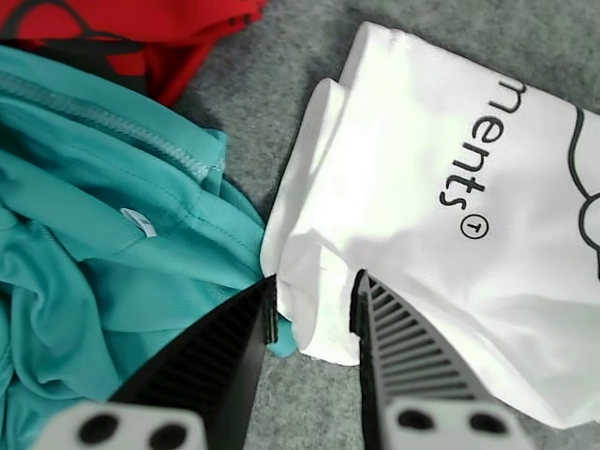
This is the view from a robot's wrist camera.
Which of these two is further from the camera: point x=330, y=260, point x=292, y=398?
Point x=292, y=398.
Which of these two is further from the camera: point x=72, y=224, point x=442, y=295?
Point x=442, y=295.
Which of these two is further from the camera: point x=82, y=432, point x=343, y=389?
Point x=343, y=389.
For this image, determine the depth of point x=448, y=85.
178 millimetres.
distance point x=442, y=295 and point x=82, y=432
161 millimetres.
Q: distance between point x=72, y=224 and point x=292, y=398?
136 millimetres.
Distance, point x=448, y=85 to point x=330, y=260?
88 millimetres.
